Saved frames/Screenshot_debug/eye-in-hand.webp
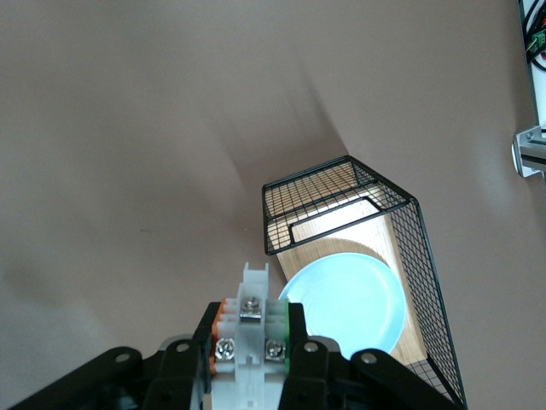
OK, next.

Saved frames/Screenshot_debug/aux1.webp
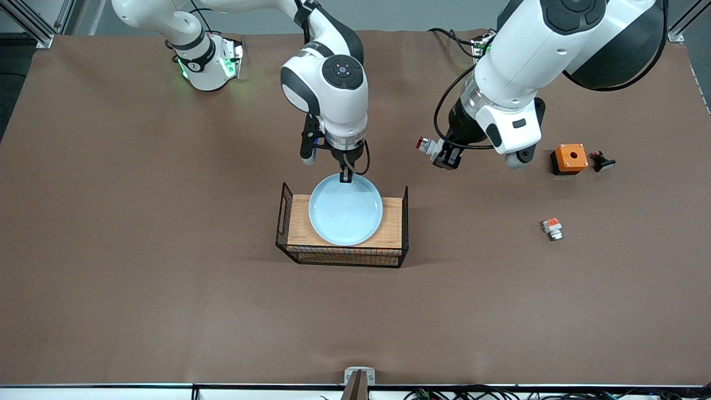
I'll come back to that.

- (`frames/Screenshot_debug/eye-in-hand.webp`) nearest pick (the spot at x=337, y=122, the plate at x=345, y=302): plate at x=345, y=302
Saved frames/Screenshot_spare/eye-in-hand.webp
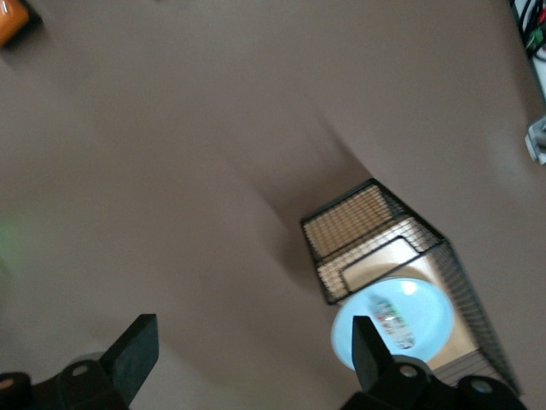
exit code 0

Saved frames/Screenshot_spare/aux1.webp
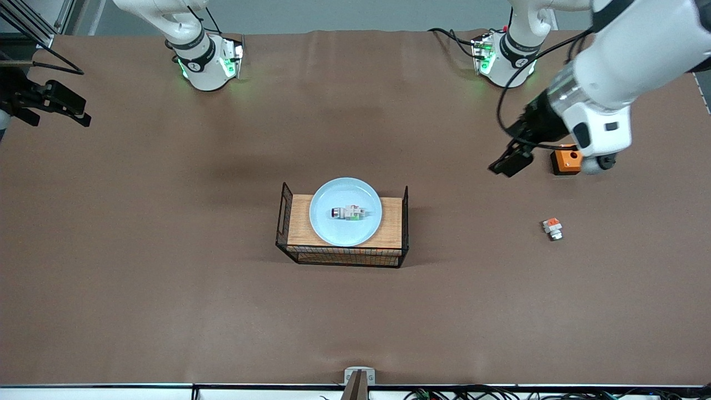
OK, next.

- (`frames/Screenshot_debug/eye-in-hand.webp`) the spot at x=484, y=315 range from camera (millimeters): 668
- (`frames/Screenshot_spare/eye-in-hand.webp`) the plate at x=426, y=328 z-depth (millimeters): 530
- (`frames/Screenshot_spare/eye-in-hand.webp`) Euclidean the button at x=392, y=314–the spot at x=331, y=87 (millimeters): 376
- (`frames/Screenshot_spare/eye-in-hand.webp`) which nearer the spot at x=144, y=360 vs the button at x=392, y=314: spot at x=144, y=360
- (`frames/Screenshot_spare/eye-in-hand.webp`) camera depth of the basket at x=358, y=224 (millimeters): 510
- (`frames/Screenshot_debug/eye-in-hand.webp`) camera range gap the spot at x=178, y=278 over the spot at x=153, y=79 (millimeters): 106
